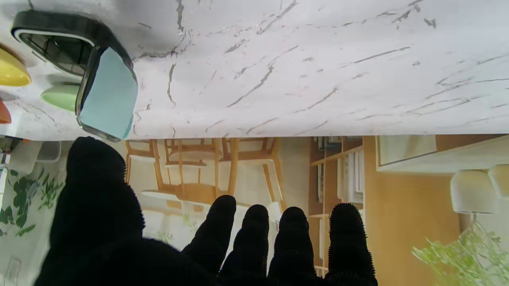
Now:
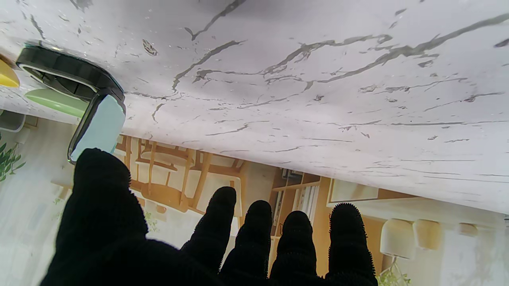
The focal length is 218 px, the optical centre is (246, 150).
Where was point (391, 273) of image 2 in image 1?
[474, 233]
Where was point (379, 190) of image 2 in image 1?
[437, 140]
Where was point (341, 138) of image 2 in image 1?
[395, 45]
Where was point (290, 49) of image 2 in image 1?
out of view
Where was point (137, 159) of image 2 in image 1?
[166, 162]
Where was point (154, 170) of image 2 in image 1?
[184, 170]
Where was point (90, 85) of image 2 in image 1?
[88, 39]
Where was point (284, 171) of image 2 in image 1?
[320, 140]
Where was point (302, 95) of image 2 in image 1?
out of view
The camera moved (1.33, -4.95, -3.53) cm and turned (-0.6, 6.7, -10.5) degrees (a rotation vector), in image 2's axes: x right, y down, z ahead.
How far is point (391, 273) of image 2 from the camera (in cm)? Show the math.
In image 1: (474, 233)
Lens distortion: too large to triangulate
Estimated depth ≈ 44.3 cm
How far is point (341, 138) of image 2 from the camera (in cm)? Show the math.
In image 1: (395, 45)
Lens distortion: small
With the camera's turn undone = (395, 45) rotated by (0.6, -6.7, 10.5) degrees = (376, 75)
Disparity in y = 75 − 138 = -63 px
Pixels from centre = 75 − 150 = -75 px
Depth = (focal length × move down − pixels from centre × move ahead) / disparity = (218 × (-4.95) − (-75) × (-3.53)) / (-63) = (-1079.1 − 264.75) / (-63) = -1343.85 / (-63) = 21.3 cm
